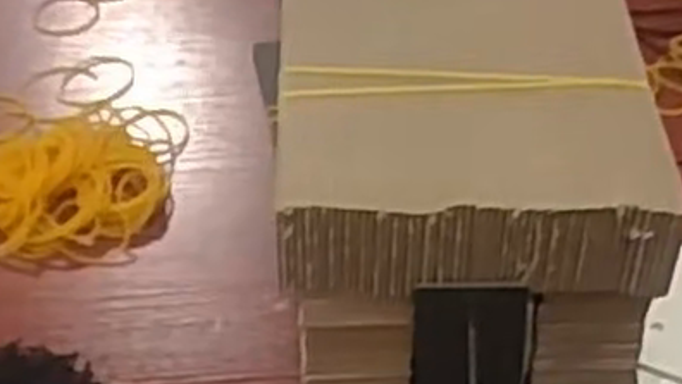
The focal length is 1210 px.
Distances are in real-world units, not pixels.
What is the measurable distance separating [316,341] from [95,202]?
13.63 inches

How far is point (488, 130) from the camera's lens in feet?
1.098

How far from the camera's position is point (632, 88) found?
345 millimetres

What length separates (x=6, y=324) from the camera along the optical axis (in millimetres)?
620

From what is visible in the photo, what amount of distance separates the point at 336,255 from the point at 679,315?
185 millimetres

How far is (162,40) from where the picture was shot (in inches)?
31.53

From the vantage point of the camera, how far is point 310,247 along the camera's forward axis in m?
0.324

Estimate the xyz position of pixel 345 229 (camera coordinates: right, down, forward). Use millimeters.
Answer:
(1, 10, 320)

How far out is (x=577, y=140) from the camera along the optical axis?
12.93 inches

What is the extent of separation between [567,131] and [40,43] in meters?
0.542

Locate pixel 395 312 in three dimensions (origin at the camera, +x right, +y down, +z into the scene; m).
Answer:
(0.015, 0.034, 0.339)

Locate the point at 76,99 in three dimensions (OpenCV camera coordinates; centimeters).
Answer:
(-16.3, -5.7, 76.2)

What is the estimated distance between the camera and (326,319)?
0.343 meters

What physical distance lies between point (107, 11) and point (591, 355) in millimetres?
554

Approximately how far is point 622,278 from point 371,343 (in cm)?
7.6

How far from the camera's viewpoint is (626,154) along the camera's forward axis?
1.058 feet

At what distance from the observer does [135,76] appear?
775 mm
